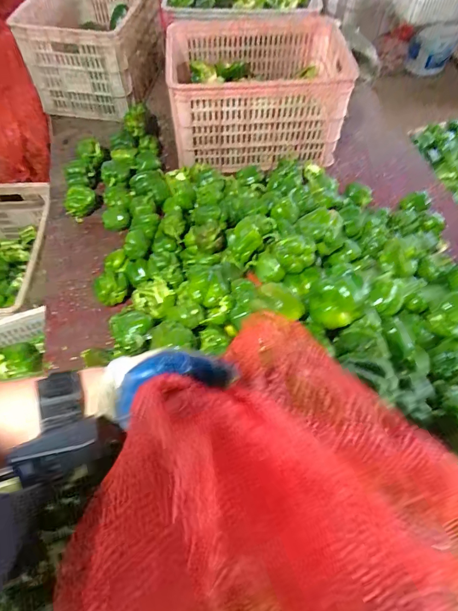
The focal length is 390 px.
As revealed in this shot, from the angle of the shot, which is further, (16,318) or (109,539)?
(16,318)

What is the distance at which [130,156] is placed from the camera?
1191mm

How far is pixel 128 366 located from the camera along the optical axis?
35.7 centimetres

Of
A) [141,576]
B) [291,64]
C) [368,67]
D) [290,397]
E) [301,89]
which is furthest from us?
[368,67]

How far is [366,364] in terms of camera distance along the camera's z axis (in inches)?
21.82

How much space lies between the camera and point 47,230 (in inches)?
45.03

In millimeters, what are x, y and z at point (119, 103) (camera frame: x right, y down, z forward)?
(-362, -673, 1300)

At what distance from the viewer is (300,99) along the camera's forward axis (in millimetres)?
1022

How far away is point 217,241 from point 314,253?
0.745ft

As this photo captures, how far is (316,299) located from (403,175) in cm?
81.6

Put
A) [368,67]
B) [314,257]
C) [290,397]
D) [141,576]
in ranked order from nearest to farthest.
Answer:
[141,576]
[290,397]
[314,257]
[368,67]

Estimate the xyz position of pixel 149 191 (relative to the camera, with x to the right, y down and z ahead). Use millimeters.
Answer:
(-224, -323, 1105)

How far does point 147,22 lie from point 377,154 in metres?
0.867

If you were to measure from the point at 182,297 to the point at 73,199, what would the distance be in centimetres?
53.0

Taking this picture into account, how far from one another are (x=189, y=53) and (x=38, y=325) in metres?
0.911

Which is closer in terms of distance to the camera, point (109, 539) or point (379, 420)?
point (109, 539)

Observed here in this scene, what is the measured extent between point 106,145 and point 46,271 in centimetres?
43.3

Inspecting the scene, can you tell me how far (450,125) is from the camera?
133.4 centimetres

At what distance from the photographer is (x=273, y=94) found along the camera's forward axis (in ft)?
3.311

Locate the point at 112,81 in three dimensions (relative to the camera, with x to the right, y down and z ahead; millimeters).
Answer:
(-366, -704, 1228)

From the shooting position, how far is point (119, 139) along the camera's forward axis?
46.74 inches

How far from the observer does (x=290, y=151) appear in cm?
115.0

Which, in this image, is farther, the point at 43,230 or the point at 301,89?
the point at 43,230
